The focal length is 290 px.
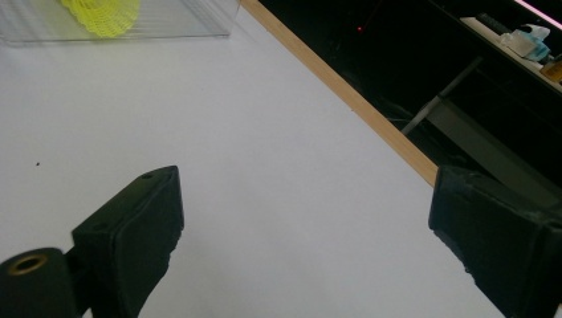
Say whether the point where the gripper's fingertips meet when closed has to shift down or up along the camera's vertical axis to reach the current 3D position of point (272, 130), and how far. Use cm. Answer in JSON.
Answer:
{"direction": "up", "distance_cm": 3.8}

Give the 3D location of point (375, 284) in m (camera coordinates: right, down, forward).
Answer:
(0.084, 0.110, 0.252)

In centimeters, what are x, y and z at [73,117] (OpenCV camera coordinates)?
(-16.8, -3.4, 23.3)

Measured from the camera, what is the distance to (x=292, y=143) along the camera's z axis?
324mm

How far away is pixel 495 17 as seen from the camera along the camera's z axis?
119.8 cm

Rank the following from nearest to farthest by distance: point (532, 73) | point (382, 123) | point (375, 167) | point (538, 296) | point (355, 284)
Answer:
1. point (538, 296)
2. point (355, 284)
3. point (375, 167)
4. point (382, 123)
5. point (532, 73)

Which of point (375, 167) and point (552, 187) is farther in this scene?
point (552, 187)

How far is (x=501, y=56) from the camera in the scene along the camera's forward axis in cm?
90.9

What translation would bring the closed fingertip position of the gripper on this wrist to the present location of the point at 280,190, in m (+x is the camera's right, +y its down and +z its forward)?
(-0.009, 0.023, 0.162)

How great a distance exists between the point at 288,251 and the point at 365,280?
0.075 m

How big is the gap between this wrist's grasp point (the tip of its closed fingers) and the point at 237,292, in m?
0.129

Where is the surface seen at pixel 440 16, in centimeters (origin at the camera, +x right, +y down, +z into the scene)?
(53.2, -47.3, 95.0)

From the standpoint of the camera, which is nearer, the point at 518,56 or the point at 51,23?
the point at 51,23

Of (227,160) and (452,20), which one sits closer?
(227,160)

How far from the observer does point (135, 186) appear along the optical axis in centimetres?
7.8

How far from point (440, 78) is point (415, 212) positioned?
1396 mm

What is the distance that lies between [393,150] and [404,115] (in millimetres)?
1432

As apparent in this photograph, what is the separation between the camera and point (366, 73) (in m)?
1.819

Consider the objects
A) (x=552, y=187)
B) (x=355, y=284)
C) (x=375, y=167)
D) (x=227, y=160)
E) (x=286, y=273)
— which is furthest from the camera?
(x=552, y=187)

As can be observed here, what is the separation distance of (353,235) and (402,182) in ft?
0.427

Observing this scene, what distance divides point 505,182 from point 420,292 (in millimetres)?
1493

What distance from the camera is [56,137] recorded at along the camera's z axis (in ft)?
0.710

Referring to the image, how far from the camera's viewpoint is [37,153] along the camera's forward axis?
8.00 inches

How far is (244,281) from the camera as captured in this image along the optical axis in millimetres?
206

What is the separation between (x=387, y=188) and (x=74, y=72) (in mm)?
347

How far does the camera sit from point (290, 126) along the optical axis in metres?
0.342

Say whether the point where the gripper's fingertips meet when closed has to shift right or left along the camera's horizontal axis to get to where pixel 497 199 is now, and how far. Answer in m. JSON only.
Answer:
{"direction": "right", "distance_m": 0.044}
